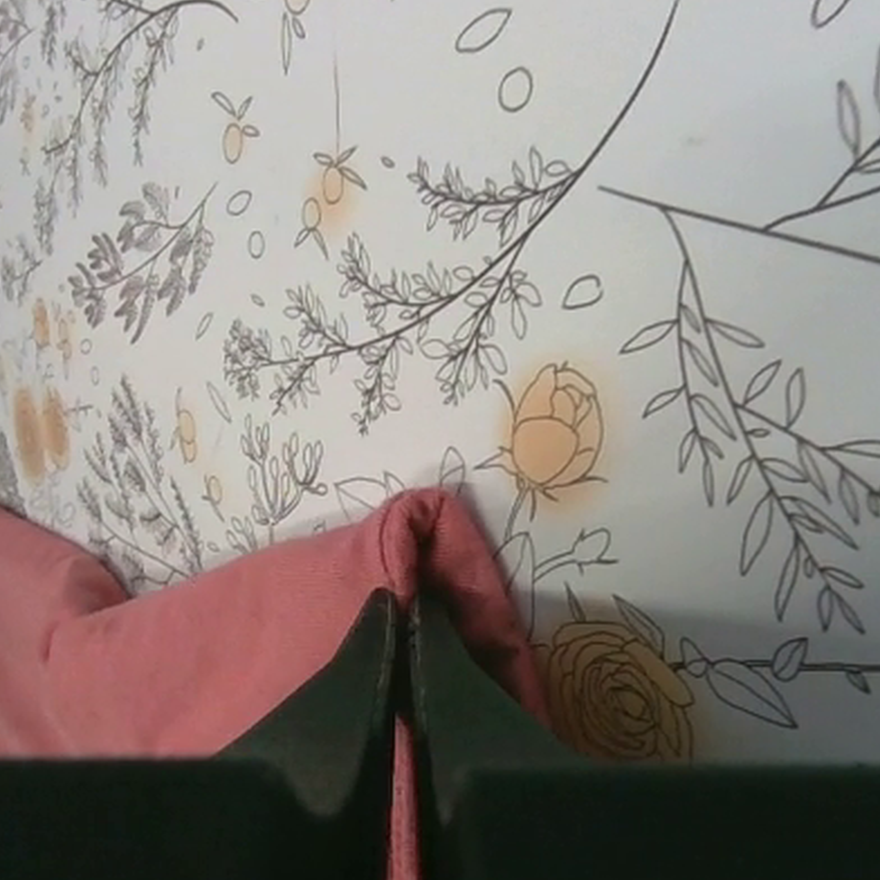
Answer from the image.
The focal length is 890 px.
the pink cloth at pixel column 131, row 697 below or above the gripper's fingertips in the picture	below
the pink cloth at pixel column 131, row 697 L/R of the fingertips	left
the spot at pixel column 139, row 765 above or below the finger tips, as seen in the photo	below
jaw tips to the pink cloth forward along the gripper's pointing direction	43 millimeters
